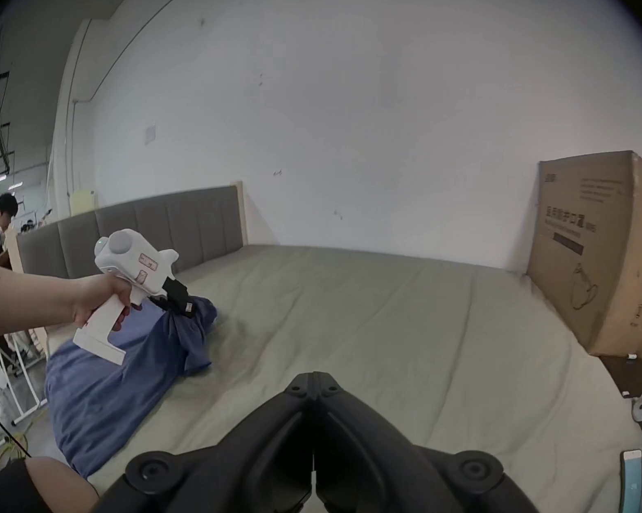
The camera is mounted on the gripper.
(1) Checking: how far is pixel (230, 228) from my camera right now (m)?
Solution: 1.208m, roughly.
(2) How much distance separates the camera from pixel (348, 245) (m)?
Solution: Close to 1.116m.
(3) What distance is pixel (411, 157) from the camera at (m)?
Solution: It's about 0.884m away.
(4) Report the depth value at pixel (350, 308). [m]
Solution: It's roughly 0.584m from the lens.
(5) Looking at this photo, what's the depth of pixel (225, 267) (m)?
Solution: Its depth is about 0.932m.
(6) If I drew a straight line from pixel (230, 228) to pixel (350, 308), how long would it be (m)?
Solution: Roughly 0.894m in a straight line.
